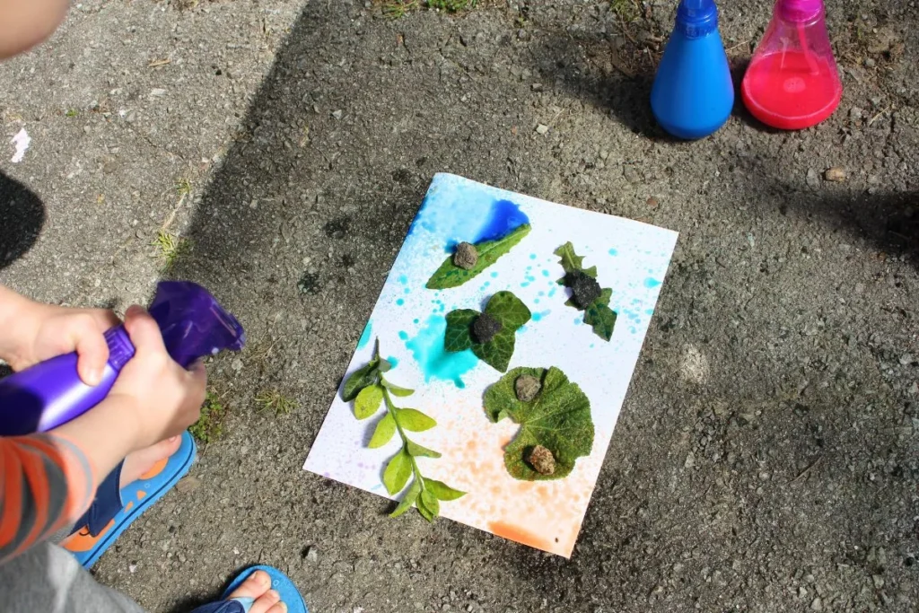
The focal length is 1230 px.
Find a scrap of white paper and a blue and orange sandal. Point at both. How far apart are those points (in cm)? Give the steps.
Scrap of white paper: at (536, 345), depth: about 106.3 cm
Blue and orange sandal: at (125, 503), depth: about 105.1 cm
Gap across the image: about 37.5 cm
Depth gap = 106.3 - 105.1 = 1.2 cm
Total distance = sqrt(gap across the image^2 + depth gap^2) = sqrt(37.5^2 + 1.2^2) = 37.5 cm
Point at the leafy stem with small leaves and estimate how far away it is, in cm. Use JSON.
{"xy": [388, 427], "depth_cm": 104.7}
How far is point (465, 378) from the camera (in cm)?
106.2
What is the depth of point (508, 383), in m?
1.05
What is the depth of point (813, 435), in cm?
100.8
